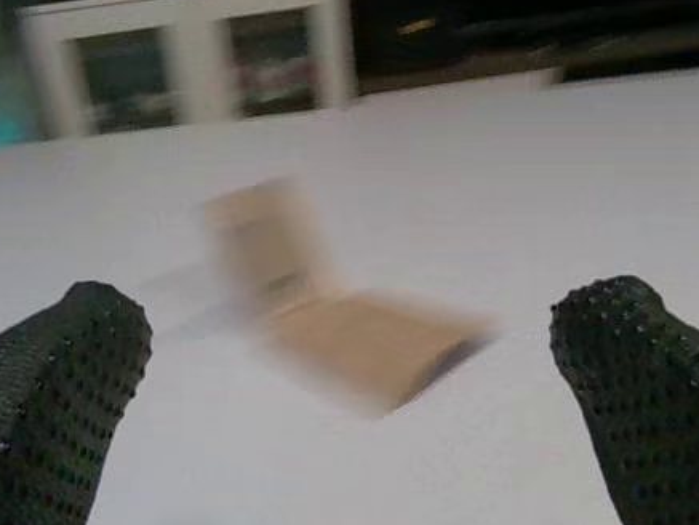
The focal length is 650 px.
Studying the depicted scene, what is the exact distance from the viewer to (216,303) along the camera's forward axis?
32.7cm

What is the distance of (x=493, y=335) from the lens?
0.911ft

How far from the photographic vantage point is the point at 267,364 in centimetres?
27.3

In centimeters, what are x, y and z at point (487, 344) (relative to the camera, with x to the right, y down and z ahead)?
(5.6, 3.4, 27.2)

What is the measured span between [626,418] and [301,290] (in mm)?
245

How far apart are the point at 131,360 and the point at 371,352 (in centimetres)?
18.3

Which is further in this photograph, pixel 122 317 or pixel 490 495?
pixel 490 495

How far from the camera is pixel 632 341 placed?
0.09 metres

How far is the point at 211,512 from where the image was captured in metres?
0.20

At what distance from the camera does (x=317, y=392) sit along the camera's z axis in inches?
9.93

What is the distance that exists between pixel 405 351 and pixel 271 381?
5.6cm

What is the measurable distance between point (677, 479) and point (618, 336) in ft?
0.06

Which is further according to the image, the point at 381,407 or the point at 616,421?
the point at 381,407

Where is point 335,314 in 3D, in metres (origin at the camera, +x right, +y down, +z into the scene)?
(-0.007, 0.024, 0.304)

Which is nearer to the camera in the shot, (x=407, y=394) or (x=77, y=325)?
(x=77, y=325)

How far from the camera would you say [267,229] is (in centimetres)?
32.6

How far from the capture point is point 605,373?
9.4cm

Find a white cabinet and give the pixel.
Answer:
[195, 40]
